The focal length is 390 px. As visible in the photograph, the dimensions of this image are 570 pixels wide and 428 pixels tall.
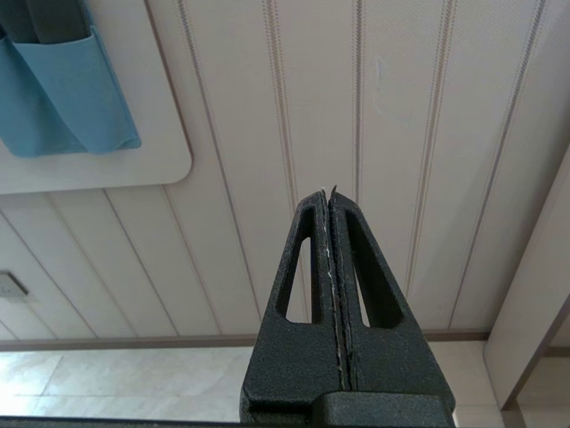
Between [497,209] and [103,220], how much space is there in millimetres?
798

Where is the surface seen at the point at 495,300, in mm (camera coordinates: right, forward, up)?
(508, 908, -209)

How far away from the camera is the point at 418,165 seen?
687 mm

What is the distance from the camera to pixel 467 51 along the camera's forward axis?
560 mm

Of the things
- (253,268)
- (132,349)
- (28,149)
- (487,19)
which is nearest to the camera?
(487,19)

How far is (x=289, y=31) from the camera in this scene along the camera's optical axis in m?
0.558

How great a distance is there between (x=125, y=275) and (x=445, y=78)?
0.801m

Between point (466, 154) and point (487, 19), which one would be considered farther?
point (466, 154)

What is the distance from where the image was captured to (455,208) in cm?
74.2

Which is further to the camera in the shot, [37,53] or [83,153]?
[83,153]

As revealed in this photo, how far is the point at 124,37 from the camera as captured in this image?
559mm

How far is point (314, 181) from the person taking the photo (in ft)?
2.375

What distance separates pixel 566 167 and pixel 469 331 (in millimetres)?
559

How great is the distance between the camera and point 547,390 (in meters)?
0.895

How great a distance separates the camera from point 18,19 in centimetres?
51.2

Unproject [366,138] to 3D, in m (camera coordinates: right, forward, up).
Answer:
(0.140, 0.660, 0.130)

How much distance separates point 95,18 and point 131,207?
36.1cm

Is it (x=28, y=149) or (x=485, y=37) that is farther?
(x=28, y=149)

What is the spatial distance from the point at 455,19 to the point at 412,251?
0.459 m

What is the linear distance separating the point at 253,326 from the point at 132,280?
334 millimetres

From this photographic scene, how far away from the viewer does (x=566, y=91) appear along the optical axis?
0.582 metres

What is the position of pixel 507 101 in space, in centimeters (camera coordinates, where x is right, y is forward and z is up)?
(35.2, 60.0, 17.8)

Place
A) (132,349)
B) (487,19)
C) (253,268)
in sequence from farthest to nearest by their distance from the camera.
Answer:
(132,349) > (253,268) > (487,19)
